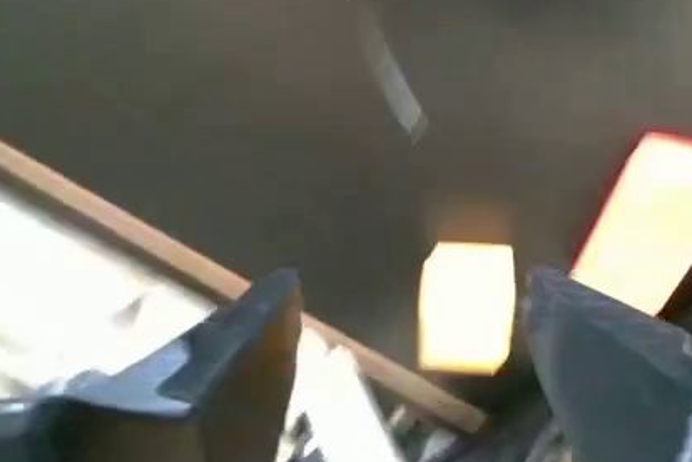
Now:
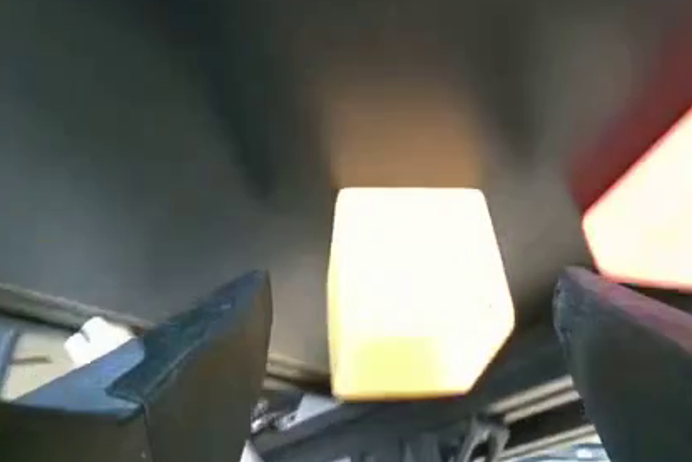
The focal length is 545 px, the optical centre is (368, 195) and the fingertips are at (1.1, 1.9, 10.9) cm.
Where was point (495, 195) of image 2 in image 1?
[517, 249]
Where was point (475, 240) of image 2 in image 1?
[503, 276]
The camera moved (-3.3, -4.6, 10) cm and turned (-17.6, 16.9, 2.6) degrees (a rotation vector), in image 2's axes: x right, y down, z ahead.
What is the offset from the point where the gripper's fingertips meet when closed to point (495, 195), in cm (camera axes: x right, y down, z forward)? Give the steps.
Match in image 1: (517, 249)
Lens distortion: small
Corrected for the turn = (517, 249) rotated by (17.6, -16.9, -2.6) degrees = (351, 77)
Disparity in x = 351 - 495 = -144 px
Pixels from centre = 351 - 368 = -17 px
Depth = (focal length × move right - pixels from centre × move ahead) / disparity = (545 × (-3.3) - (-17) × 10) / (-144) = (-1798.5 - (-170)) / (-144) = -1628.5 / (-144) = 11.3 cm
Right of the camera = (x - centre x) × depth / focal length = (495 - 368) × 11.3 / 545 = 2.6 cm
Down from the camera = (y - centre y) × depth / focal length = (195 - 195) × 11.3 / 545 = 0.0 cm
From the fingertips = (right, down, depth) - fingertips = (2.6, 0.0, 11.3) - (1.1, 1.9, 10.9) = (1.5, -1.9, 0.4) cm
Would the fingertips close on that exact spot? maybe
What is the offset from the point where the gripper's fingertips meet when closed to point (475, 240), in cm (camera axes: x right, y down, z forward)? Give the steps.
Match in image 1: (503, 276)
Lens distortion: small
Corrected for the turn = (503, 276) rotated by (17.6, -16.9, -2.6) degrees = (338, 104)
Disparity in x = 338 - 475 = -137 px
Pixels from centre = 338 - 368 = -30 px
Depth = (focal length × move right - pixels from centre × move ahead) / disparity = (545 × (-3.3) - (-30) × 10) / (-137) = (-1798.5 - (-300)) / (-137) = -1498.5 / (-137) = 10.9 cm
Right of the camera = (x - centre x) × depth / focal length = (475 - 368) × 10.9 / 545 = 2.1 cm
Down from the camera = (y - centre y) × depth / focal length = (240 - 195) × 10.9 / 545 = 0.9 cm
From the fingertips = (right, down, depth) - fingertips = (2.1, 0.9, 10.9) - (1.1, 1.9, 10.9) = (1.0, -1.0, 0.0) cm
Would the fingertips close on that exact spot? yes
